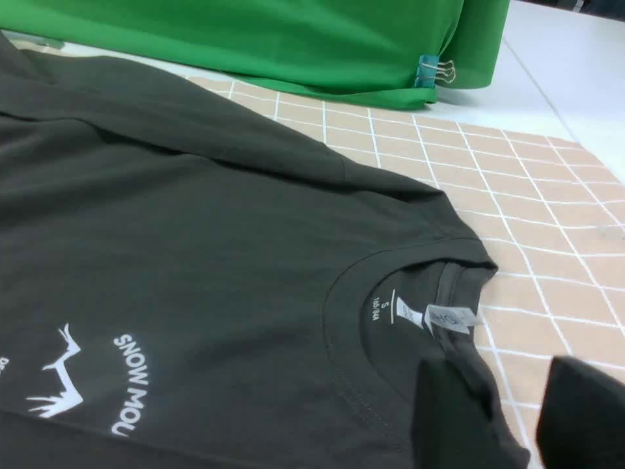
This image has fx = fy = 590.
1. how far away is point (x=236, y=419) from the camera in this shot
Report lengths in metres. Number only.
0.281
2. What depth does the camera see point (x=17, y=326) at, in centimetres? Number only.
30.1
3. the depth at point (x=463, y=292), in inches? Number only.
15.5
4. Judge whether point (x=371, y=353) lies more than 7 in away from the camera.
yes
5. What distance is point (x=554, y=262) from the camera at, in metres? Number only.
0.448
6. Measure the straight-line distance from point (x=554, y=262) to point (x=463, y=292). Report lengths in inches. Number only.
3.9
